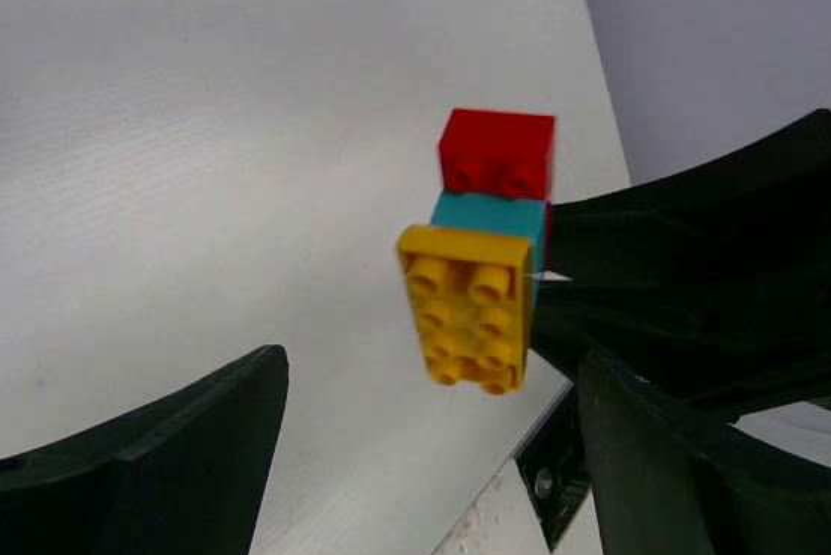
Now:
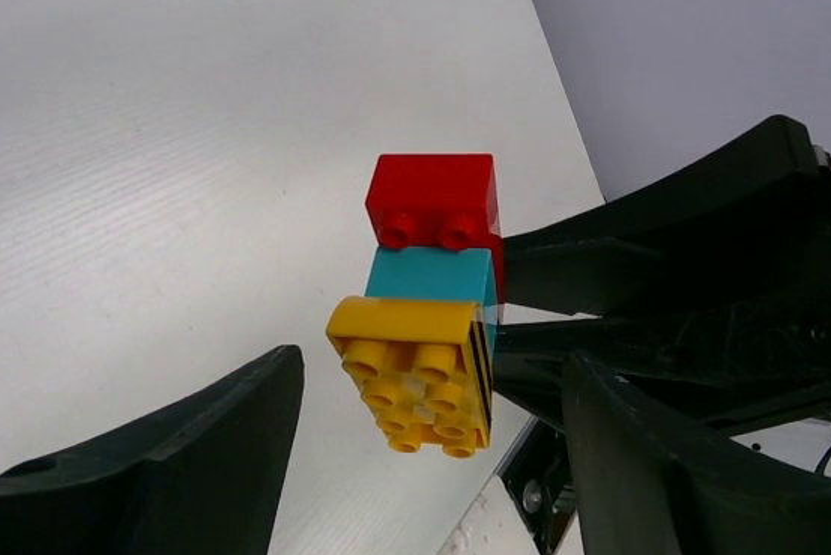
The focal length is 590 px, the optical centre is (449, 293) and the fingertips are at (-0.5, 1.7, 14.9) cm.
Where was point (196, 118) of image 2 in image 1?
[260, 81]
